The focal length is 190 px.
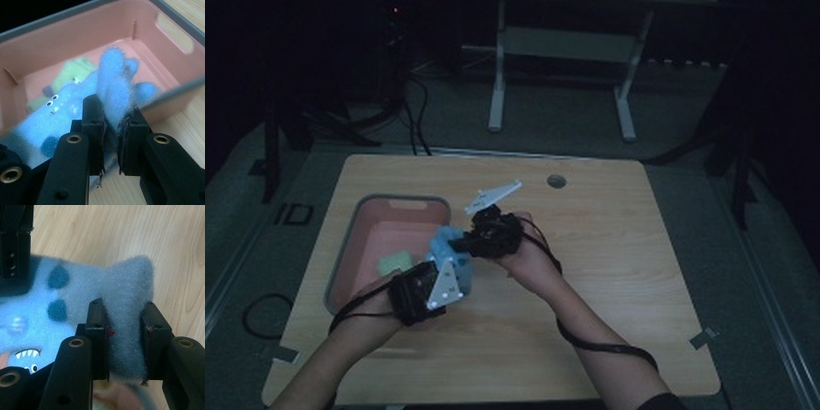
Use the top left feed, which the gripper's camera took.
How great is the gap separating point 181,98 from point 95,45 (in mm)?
185

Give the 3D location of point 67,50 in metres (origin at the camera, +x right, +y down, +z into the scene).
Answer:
(-0.062, -0.092, 0.320)

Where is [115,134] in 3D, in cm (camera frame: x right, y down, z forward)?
(0.6, 1.5, 8.5)

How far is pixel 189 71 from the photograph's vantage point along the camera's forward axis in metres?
0.264

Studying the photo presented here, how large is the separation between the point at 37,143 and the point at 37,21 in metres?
0.225

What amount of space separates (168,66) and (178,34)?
0.049 m

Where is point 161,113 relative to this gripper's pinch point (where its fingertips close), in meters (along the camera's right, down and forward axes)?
(0.075, 0.008, 0.132)

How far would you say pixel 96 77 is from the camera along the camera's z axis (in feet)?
0.367

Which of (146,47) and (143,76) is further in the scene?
(146,47)

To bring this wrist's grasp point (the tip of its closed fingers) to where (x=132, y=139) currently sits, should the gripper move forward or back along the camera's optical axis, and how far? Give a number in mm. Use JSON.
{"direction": "back", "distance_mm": 35}

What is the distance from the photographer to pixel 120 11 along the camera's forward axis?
1.017ft

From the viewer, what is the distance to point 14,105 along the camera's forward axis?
0.946 feet

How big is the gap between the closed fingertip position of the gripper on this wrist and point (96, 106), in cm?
2.3

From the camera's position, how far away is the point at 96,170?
0.079 m

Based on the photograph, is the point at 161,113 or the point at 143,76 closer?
the point at 161,113

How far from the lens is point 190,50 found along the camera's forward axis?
272mm

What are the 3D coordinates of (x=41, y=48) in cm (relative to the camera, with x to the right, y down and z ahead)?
(-10.0, -8.9, 29.6)

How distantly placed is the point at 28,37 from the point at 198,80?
0.778ft

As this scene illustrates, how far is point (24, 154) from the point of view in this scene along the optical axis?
10.1 cm

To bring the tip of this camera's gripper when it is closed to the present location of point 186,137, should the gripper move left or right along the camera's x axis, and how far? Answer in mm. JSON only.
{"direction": "right", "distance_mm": 109}

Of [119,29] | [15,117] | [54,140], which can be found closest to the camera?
[54,140]

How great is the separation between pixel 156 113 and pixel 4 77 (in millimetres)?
235

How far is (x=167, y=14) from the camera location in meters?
0.262

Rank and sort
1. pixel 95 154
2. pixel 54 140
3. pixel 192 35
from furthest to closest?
1. pixel 192 35
2. pixel 54 140
3. pixel 95 154

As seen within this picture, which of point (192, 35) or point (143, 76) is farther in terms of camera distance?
point (143, 76)

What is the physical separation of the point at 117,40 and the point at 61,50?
10.7 centimetres

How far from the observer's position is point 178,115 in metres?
0.269
